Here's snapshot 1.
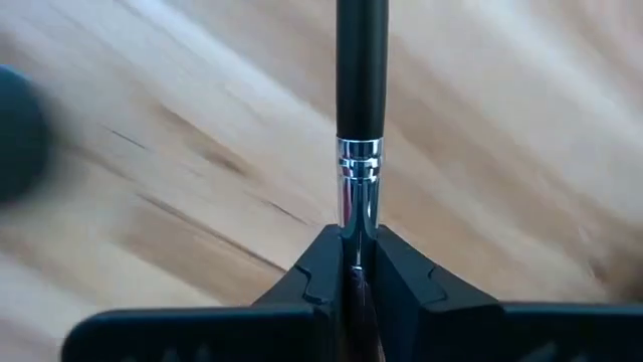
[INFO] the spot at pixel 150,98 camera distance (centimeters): 16.5
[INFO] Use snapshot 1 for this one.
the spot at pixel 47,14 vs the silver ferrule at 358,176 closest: silver ferrule at 358,176
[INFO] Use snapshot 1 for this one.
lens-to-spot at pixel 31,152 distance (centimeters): 16.2
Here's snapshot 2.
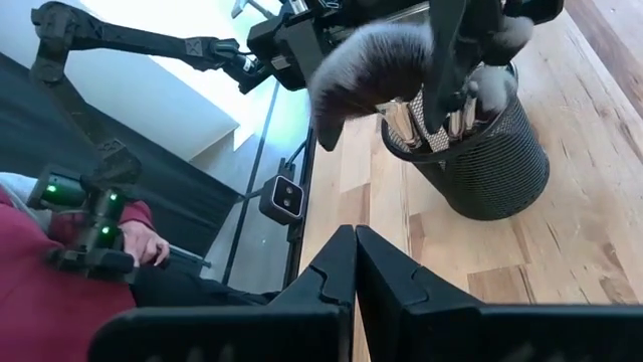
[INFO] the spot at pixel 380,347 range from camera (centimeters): 7.4
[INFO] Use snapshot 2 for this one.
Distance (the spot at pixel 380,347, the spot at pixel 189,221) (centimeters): 238.7
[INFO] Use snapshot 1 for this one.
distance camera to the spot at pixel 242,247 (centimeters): 18.9
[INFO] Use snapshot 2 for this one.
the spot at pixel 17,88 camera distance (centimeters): 167.3
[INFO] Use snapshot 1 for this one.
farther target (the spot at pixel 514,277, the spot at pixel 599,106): spot at pixel 514,277
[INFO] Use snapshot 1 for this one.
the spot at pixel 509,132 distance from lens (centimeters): 17.4
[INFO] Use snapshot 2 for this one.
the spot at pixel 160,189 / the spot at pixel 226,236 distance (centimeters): 53.8
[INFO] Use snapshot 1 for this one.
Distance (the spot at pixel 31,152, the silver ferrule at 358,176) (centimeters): 17.5
